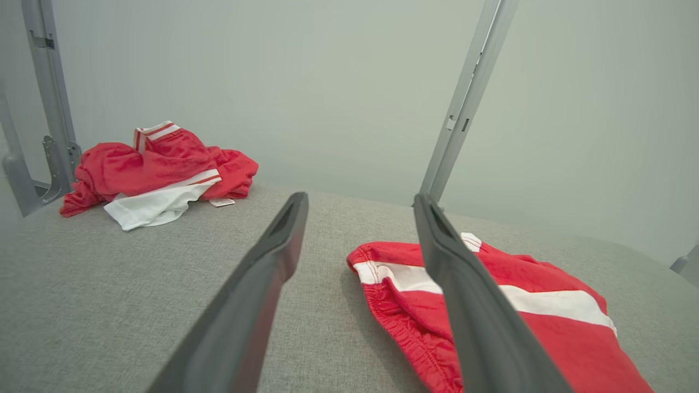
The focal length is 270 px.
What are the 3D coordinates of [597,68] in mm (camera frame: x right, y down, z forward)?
(627, -300, 648)

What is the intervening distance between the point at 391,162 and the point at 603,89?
58.1 centimetres

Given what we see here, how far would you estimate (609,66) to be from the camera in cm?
64.6

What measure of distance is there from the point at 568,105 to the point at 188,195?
0.884 metres

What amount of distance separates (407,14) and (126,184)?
24.18 inches

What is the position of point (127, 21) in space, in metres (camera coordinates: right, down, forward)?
(-0.501, -0.376, 0.578)

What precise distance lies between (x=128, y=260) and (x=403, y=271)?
0.869 ft

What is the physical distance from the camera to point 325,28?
0.597 metres

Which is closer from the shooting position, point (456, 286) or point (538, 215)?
point (456, 286)

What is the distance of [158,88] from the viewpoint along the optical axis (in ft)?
2.114

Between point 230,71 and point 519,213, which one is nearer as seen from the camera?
point 230,71

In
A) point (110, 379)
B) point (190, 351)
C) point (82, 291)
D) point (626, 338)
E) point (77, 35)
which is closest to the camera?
point (190, 351)

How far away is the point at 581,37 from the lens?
0.618 metres

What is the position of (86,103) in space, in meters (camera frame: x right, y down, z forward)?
(-0.672, -0.213, 0.655)

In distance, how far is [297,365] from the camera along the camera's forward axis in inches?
7.83

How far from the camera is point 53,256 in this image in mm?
241

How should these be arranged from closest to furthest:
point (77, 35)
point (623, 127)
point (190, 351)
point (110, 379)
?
point (190, 351), point (110, 379), point (77, 35), point (623, 127)

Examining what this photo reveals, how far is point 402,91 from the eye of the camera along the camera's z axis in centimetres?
66.2

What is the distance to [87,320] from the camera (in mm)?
196

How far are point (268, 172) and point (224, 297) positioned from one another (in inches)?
28.14

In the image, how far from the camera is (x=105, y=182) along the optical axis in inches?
11.82

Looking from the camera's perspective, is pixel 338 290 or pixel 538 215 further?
pixel 538 215

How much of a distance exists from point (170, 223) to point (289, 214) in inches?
11.38
